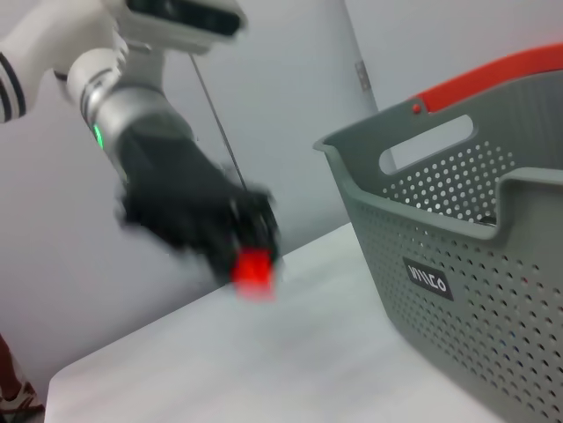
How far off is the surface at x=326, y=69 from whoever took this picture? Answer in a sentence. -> The surface at x=326, y=69 appears at a camera distance of 85.1 centimetres.
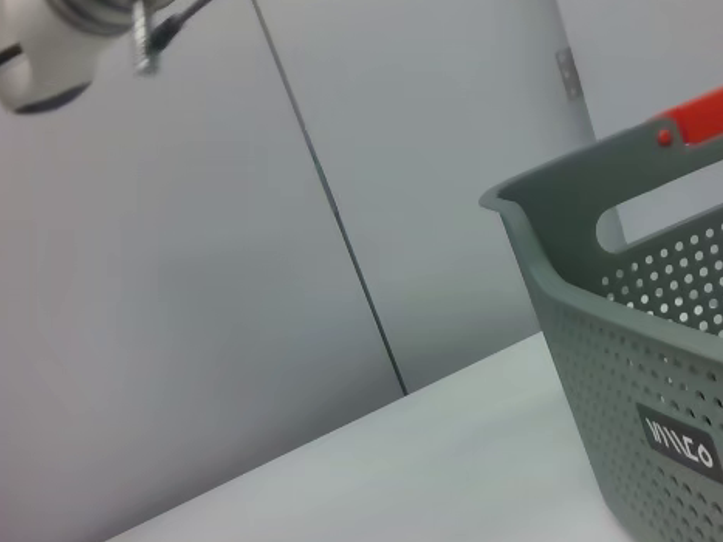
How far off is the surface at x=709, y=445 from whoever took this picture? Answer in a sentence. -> The surface at x=709, y=445 appears at a camera distance of 34.0 centimetres.
